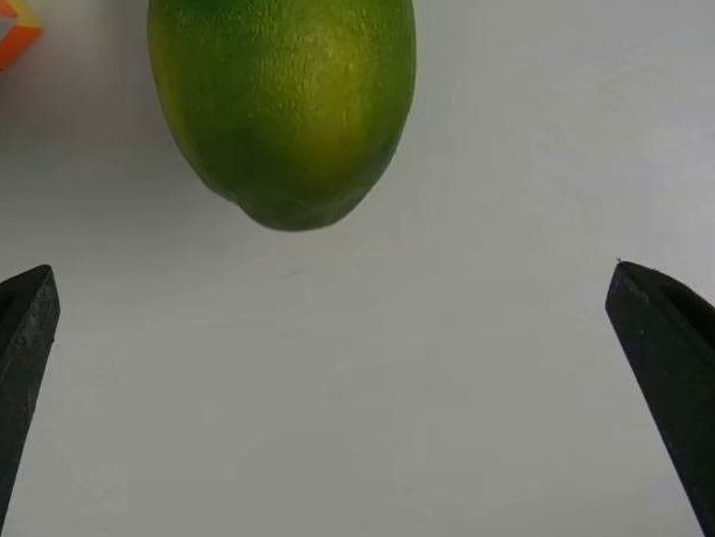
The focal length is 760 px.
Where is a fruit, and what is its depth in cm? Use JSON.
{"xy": [279, 8], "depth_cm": 15.7}
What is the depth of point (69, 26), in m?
0.230
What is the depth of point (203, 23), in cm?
16.2
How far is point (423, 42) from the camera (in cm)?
21.9
